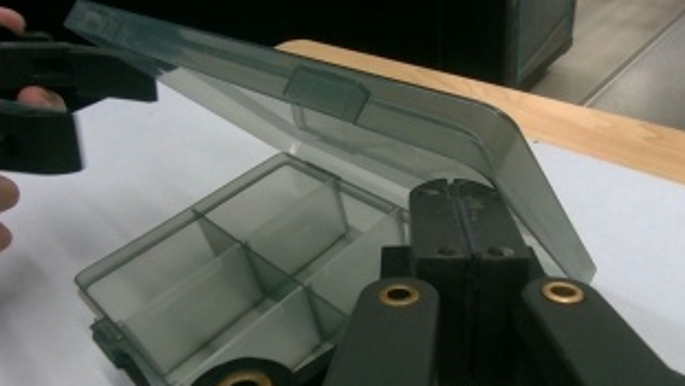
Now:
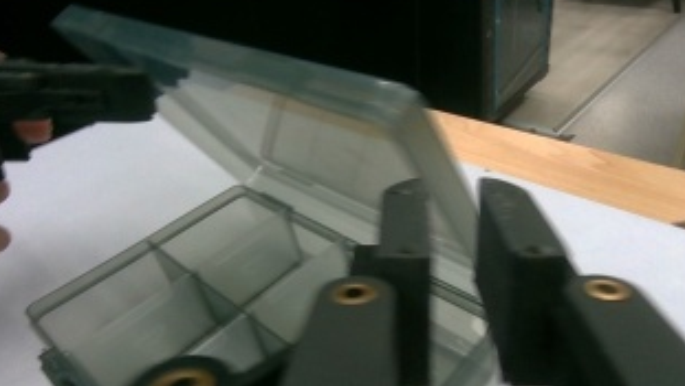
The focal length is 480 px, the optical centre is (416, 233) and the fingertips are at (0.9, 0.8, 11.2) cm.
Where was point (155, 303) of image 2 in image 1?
[205, 274]
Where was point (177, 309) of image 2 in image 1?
[227, 280]
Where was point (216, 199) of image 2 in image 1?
[259, 168]
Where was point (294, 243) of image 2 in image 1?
[342, 215]
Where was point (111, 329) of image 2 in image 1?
[162, 300]
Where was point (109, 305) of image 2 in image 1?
[158, 273]
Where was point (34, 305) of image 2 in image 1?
[82, 273]
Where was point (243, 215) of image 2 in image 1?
[287, 184]
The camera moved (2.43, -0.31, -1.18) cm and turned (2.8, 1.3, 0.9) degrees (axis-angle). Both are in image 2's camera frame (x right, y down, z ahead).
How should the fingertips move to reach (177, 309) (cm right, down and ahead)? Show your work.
Same point in image 1: (227, 280)
Lens distortion: small
Corrected for the turn = (227, 280) rotated by (-2.8, -1.3, -0.9) degrees = (214, 307)
Parallax in x = 214 - 177 = 37 px
Pixels from centre = 214 - 416 = -202 px
Depth = (focal length × move right - pixels from centre × move ahead) / parallax = (480 × 2.43 - (-202) × (-1.18)) / 37 = (1166.4 - 238.36) / 37 = 928.04 / 37 = 25.1 cm
Right of the camera ≈ -12.6 cm
Down from the camera ≈ 4.1 cm
From the fingertips = (right, down, depth) - fingertips = (-12.6, 4.1, 25.1) - (0.9, 0.8, 11.2) = (-13.5, 3.3, 13.9) cm
Between the fingers? no
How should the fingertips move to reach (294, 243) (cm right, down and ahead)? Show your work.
Same point in image 1: (342, 215)
Lens distortion: small
Corrected for the turn = (342, 215) rotated by (-2.8, -1.3, -0.9) degrees = (331, 240)
Parallax in x = 331 - 294 = 37 px
Pixels from centre = 331 - 416 = -85 px
Depth = (focal length × move right - pixels from centre × move ahead) / parallax = (480 × 2.43 - (-85) × (-1.18)) / 37 = (1166.4 - 100.3) / 37 = 1066.1 / 37 = 28.8 cm
Right of the camera = (x - centre x) × depth / focal length = (294 - 416) × 28.8 / 480 = -7.3 cm
Down from the camera = (y - centre y) × depth / focal length = (243 - 233) × 28.8 / 480 = 0.6 cm
From the fingertips = (right, down, depth) - fingertips = (-7.3, 0.6, 28.8) - (0.9, 0.8, 11.2) = (-8.2, -0.2, 17.6) cm
Between the fingers? no
